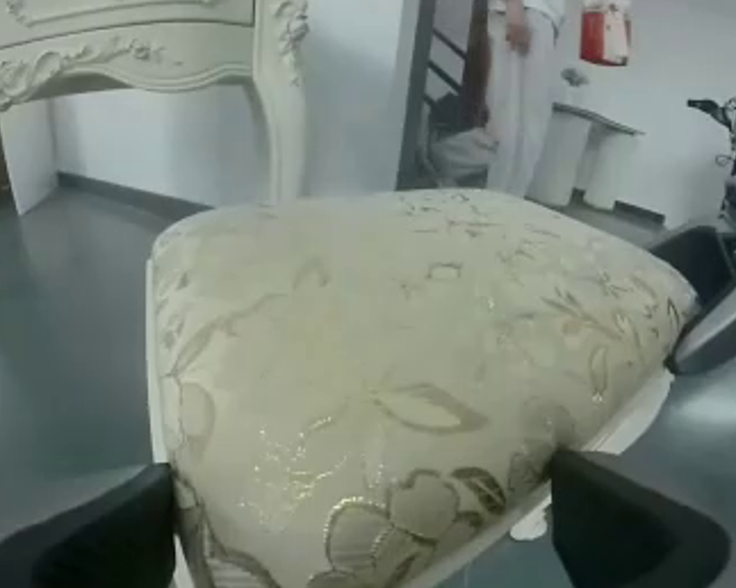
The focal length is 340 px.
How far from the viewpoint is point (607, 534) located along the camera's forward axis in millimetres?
62

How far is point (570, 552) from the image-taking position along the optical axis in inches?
2.93

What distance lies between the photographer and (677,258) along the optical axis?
9.22 inches

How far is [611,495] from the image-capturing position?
63 millimetres

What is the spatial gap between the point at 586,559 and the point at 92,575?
0.380 feet

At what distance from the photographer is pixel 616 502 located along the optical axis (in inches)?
2.41

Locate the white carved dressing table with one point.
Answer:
[67,7]

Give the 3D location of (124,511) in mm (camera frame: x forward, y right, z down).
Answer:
(58, -54, 48)

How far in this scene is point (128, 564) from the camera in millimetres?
57

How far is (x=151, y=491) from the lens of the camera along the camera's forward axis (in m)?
0.069

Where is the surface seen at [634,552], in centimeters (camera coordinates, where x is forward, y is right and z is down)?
(5.3, 5.8, 5.6)

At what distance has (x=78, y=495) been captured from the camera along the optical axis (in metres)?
0.055
